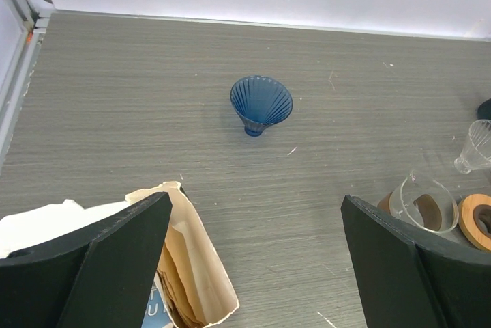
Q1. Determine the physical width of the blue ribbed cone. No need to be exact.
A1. Best guess: 84mm.

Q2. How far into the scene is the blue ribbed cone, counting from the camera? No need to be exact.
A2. The blue ribbed cone sits about 477mm away.

